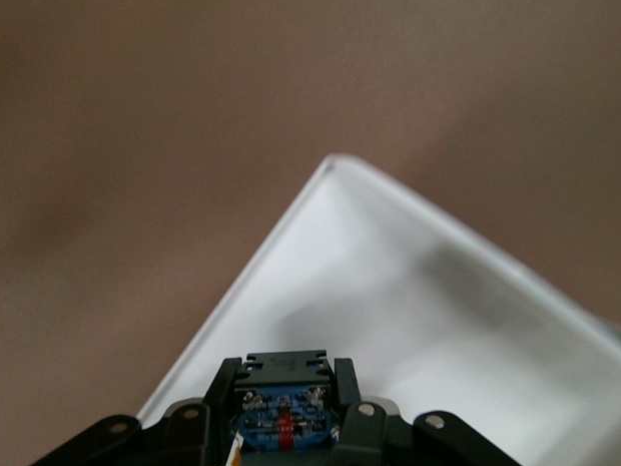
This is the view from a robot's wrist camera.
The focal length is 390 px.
(1) What depth would a depth sensor at the camera report for the white drawer tray @ [441, 325]? Tell me briefly.
Solution: 18.6 cm, roughly.
(2) Calculate the distance from the white drawer tray @ [441, 325] to the spot at [513, 172]. Answer in a sentence.
Solution: The distance is about 19.3 cm.
(3) Would you say the spot at [351, 189] or the spot at [209, 98] is farther from the camera? Tell me briefly.
Solution: the spot at [209, 98]
